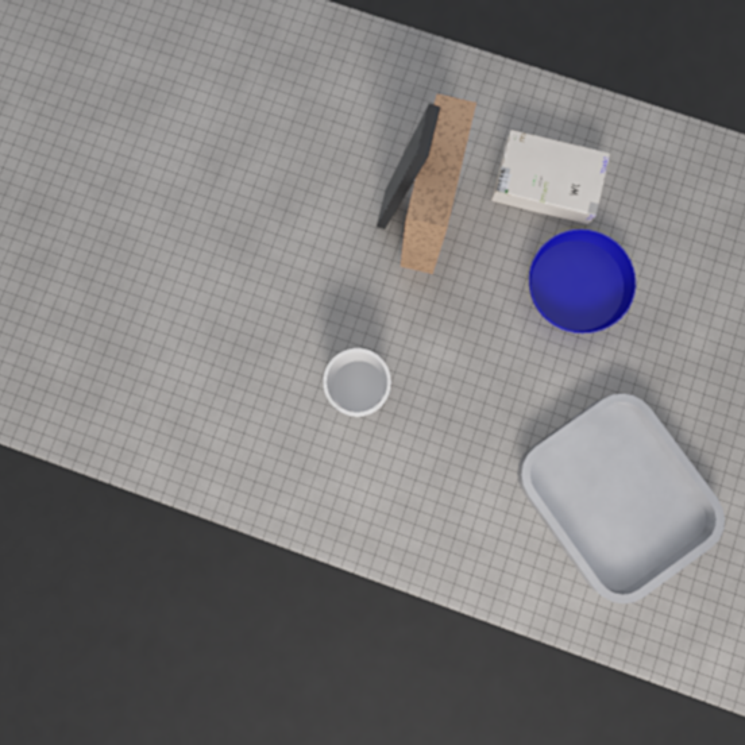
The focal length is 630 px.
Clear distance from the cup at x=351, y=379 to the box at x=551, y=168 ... 212 mm
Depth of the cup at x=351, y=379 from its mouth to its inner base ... 42 mm
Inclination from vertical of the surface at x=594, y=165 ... 90°
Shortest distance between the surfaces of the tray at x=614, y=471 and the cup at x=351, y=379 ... 148 mm
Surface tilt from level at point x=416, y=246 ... 90°
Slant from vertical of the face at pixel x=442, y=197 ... 90°
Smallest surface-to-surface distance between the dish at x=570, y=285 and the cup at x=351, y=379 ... 165 mm
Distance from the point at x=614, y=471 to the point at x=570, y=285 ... 195 mm
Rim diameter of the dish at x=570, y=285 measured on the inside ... 105 mm
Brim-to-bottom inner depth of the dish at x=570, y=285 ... 18 mm
